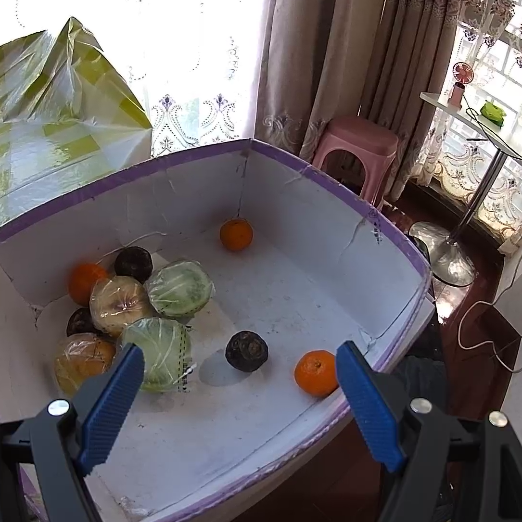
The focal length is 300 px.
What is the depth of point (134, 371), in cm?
10.3
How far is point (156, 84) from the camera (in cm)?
85.3
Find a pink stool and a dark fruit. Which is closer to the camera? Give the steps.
Pink stool: pixel (374, 143), depth ≈ 94.9 cm
Dark fruit: pixel (246, 350), depth ≈ 25.0 cm
Compare the depths: 25.0 < 94.9
Answer: dark fruit
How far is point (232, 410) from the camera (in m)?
0.234
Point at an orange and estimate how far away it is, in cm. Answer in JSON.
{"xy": [315, 369], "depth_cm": 23.3}
